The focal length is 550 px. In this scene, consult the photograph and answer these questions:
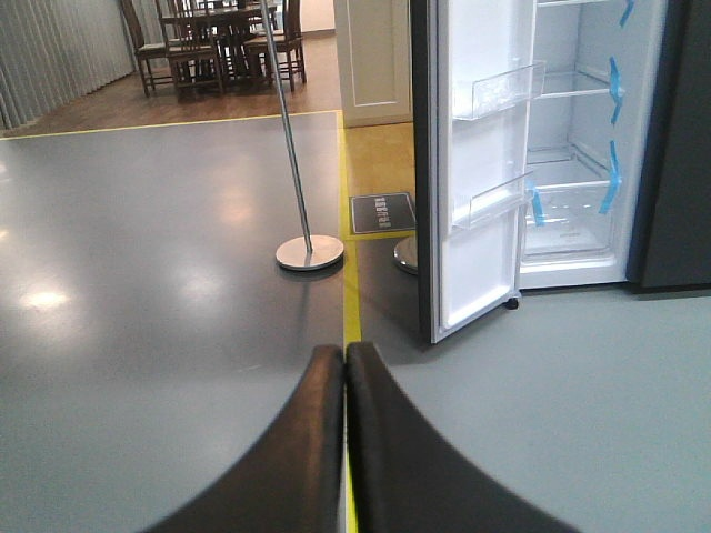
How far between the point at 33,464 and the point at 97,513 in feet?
0.865

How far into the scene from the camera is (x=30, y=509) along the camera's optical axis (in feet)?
3.959

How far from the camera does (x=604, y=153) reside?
5.698 ft

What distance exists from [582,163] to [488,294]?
0.644 meters

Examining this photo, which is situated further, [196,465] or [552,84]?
[552,84]

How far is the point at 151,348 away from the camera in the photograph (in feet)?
5.625

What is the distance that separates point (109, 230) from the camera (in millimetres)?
2615

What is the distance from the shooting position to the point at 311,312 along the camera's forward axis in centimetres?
179.3

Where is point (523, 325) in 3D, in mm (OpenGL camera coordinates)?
(533, -242, -1611)

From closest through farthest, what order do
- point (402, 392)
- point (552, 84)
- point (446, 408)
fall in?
point (402, 392)
point (446, 408)
point (552, 84)

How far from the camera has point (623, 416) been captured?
1.266 meters

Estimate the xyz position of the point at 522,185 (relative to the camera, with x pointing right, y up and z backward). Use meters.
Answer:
(0.488, 0.154, -1.484)

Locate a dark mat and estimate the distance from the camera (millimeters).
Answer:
[382,212], 2484 millimeters

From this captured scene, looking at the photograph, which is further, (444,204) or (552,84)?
(552,84)

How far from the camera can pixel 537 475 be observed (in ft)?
3.775

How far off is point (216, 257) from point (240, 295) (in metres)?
0.366

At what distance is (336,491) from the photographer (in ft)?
0.261

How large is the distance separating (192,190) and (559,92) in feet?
6.356
